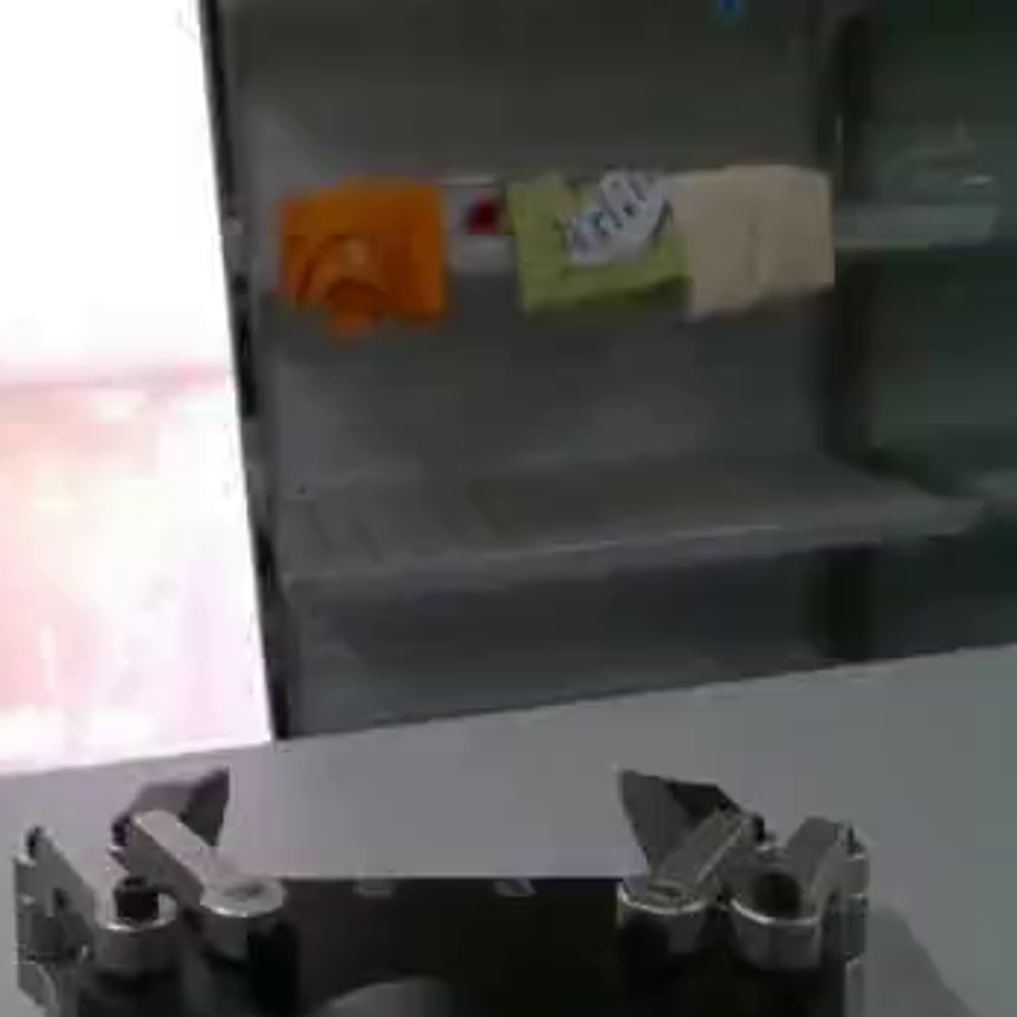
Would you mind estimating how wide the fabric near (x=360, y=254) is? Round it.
7 inches
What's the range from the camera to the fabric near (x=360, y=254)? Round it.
41 inches
